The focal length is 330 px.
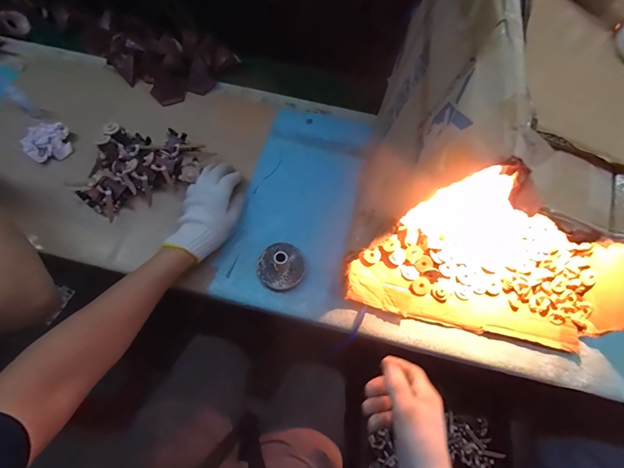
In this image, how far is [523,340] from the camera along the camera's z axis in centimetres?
50.1

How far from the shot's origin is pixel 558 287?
52.4cm

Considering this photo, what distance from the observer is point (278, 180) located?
620 millimetres

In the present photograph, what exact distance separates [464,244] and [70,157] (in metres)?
0.718

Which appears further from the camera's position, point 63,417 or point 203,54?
point 203,54

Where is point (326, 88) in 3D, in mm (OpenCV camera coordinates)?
(41, -409, 926)

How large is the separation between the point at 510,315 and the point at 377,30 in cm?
76.6

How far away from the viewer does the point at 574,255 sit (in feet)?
1.726

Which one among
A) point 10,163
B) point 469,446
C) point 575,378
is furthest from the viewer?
point 469,446

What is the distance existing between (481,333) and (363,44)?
0.773 meters

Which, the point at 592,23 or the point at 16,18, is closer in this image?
the point at 592,23

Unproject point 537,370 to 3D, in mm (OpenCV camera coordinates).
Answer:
(335, 204, 490)

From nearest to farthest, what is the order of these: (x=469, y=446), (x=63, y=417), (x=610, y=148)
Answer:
(x=610, y=148), (x=63, y=417), (x=469, y=446)

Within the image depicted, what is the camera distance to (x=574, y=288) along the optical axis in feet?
1.698

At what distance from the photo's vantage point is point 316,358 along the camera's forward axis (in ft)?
2.345

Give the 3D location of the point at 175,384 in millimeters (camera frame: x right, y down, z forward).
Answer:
(-266, 293, 642)

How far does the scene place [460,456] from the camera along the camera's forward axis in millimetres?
677

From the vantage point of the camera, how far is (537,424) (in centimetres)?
67.6

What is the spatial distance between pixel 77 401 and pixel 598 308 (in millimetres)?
706

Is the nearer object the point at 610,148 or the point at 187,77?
the point at 610,148

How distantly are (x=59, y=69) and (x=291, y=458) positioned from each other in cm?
89.7

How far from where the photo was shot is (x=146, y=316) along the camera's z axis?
44.9cm

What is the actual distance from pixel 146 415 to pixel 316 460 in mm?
317
